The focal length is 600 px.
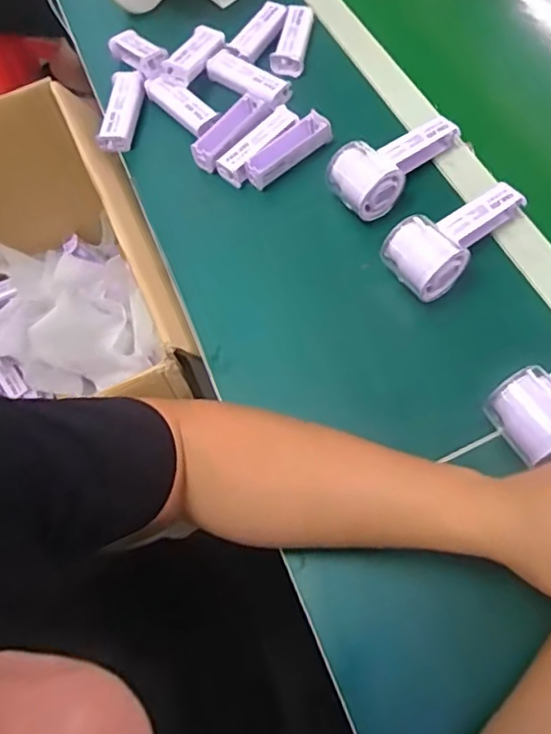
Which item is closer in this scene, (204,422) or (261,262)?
(204,422)

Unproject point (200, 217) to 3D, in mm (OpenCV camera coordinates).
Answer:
(-84, -169, 660)

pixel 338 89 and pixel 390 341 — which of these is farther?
pixel 338 89

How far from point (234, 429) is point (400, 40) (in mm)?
924

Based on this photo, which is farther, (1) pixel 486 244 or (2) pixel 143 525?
(1) pixel 486 244

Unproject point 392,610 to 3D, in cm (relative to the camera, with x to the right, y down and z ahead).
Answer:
(8.4, 16.9, 45.4)

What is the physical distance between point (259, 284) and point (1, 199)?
0.42 meters

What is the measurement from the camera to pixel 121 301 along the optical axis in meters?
0.86

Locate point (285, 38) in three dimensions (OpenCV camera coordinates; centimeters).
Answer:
(1.1, -39.6, 67.7)

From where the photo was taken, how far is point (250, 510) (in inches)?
17.02

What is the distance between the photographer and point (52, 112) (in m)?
0.71

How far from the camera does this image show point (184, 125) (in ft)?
2.11

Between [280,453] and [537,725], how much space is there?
8.42 inches

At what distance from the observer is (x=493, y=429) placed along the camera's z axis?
49.3 centimetres

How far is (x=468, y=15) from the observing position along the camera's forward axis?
0.95 metres

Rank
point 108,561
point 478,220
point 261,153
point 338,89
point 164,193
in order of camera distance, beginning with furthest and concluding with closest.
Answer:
point 338,89, point 164,193, point 261,153, point 478,220, point 108,561

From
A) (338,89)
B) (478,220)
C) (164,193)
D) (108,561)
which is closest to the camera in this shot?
(108,561)

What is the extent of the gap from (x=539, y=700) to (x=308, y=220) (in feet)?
1.41

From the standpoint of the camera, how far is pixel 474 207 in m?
0.54

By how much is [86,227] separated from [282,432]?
1.985 feet

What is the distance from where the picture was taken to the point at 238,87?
2.177ft

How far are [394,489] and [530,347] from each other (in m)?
0.21

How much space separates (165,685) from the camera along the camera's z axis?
448mm
